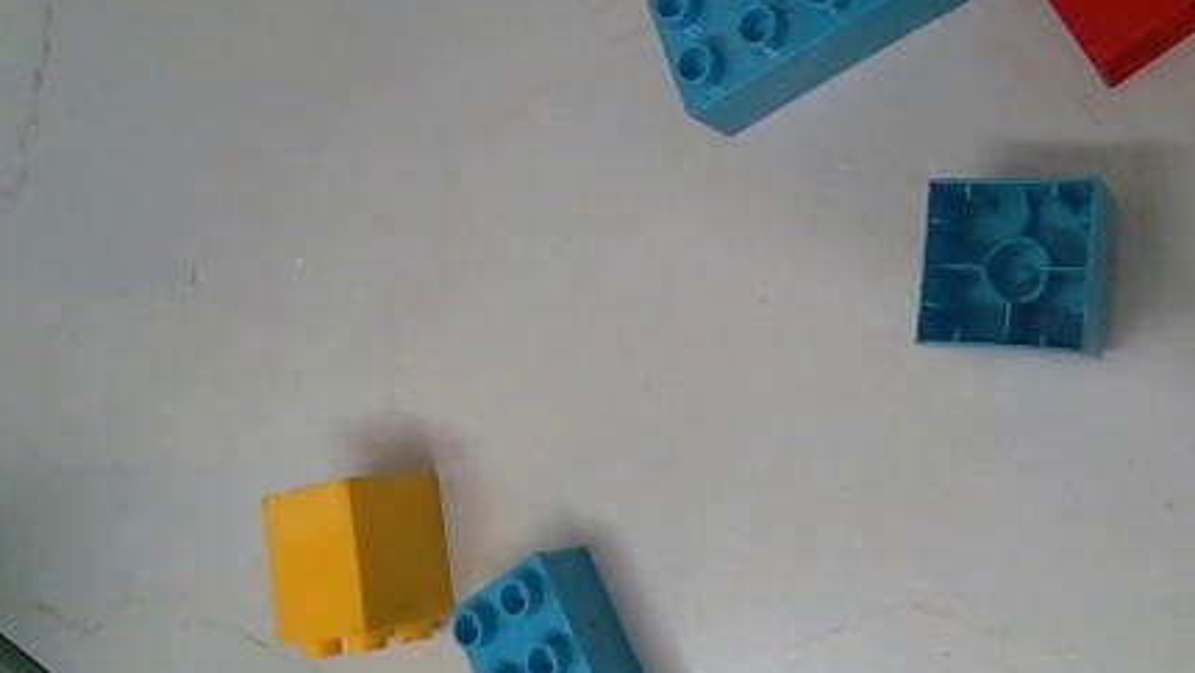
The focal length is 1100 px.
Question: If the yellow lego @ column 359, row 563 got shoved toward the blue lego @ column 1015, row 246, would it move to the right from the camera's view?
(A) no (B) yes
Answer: (B)

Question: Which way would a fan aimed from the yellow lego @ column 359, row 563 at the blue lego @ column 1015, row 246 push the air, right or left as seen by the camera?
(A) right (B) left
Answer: (A)

